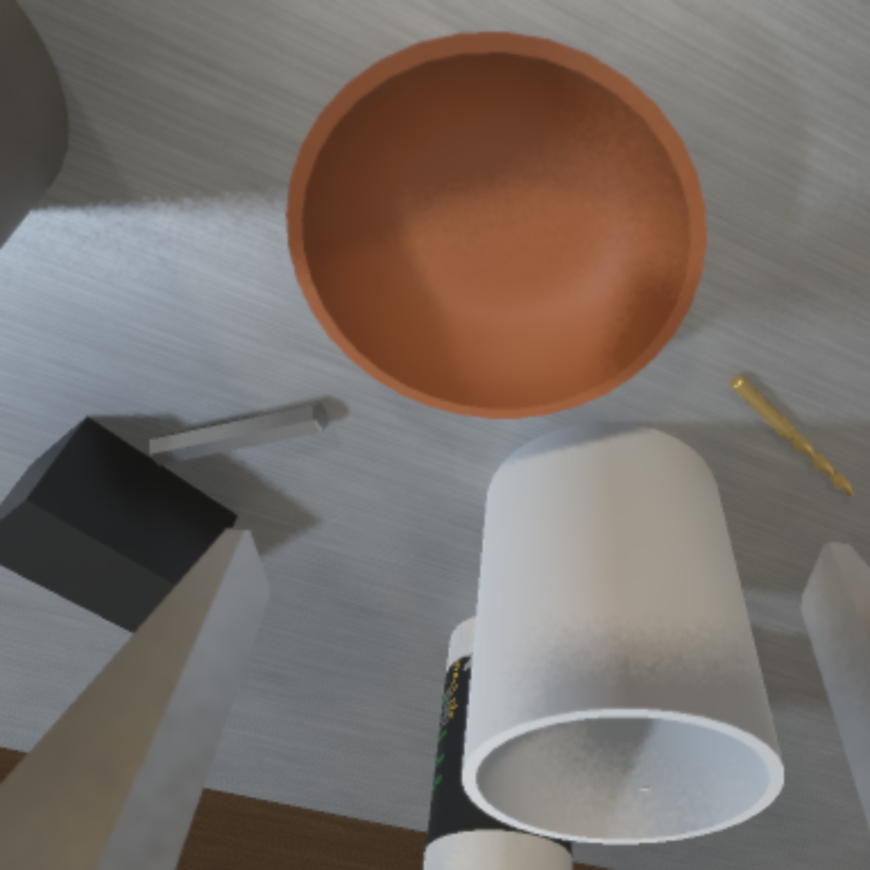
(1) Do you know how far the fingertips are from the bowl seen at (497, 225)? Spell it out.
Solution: Eight centimetres.
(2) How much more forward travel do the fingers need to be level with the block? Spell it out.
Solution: Five centimetres.
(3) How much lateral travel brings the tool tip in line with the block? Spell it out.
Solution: Eleven centimetres to the left.
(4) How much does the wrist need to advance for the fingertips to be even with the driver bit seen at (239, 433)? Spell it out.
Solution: Seven centimetres.
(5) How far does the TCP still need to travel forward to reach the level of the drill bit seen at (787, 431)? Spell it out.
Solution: Seven centimetres.
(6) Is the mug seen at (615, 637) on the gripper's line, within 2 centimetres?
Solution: No.
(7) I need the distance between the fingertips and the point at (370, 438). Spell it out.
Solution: Ten centimetres.
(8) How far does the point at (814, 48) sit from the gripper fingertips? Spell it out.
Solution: Eleven centimetres.
